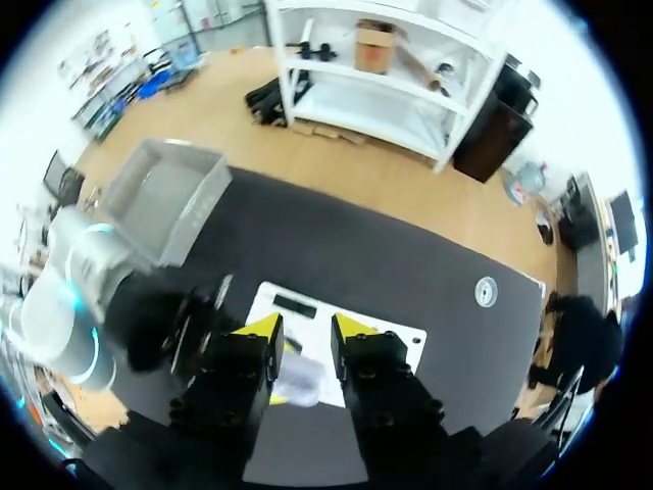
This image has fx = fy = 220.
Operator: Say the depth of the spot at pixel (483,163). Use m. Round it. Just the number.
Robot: 1.14
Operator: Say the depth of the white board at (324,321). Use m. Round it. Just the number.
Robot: 0.32
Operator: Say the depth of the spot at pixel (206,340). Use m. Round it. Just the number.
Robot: 0.16
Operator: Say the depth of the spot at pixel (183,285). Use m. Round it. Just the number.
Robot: 0.35
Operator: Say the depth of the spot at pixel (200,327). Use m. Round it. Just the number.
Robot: 0.16
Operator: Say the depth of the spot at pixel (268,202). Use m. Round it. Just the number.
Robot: 0.41
